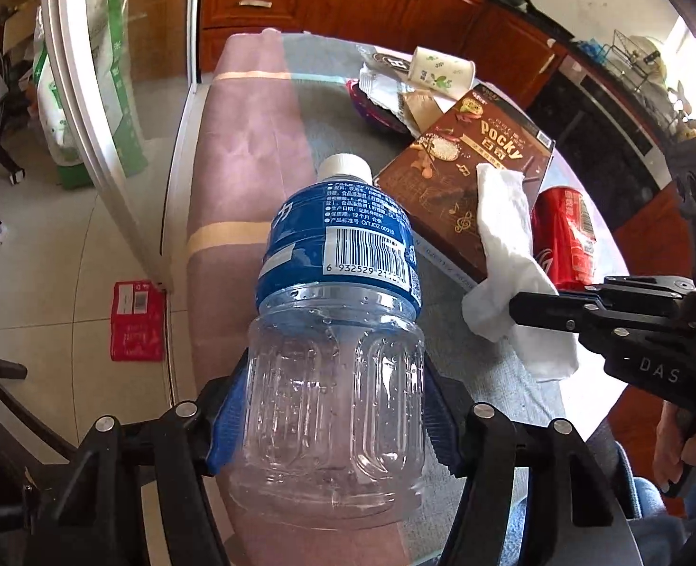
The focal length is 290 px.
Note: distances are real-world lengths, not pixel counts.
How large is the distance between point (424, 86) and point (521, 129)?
0.18m

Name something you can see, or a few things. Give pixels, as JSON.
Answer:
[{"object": "water bottle", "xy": [337, 315]}]

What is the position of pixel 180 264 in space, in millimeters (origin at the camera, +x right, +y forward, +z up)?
(-401, 614, 44)

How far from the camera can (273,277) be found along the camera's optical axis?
94 millimetres

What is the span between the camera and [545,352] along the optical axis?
13.6 cm

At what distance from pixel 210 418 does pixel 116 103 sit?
840 mm

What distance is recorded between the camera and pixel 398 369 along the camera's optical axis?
88 millimetres

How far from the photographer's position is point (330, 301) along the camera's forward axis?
0.09 meters

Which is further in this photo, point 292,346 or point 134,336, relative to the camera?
point 134,336

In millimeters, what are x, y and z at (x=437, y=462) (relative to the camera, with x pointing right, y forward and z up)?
(49, 129, -95)

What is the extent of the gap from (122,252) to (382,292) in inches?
29.83

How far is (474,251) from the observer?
0.17m

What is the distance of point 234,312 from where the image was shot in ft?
0.44

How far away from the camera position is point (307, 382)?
7.5 centimetres

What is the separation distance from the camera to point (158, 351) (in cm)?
51.1

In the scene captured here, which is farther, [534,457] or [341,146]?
[341,146]

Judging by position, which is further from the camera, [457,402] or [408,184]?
[408,184]

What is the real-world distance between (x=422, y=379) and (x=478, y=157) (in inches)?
6.87
